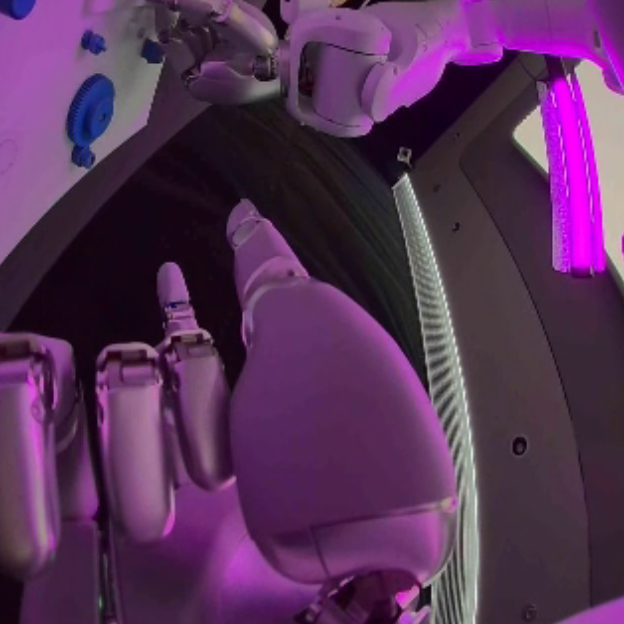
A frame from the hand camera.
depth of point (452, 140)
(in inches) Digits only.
102.6
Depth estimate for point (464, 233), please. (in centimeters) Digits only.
196.2
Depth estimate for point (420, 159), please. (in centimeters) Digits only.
301.5
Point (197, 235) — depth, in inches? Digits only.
29.8
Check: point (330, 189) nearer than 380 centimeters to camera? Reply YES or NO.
YES.
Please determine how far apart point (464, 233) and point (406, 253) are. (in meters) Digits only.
0.559
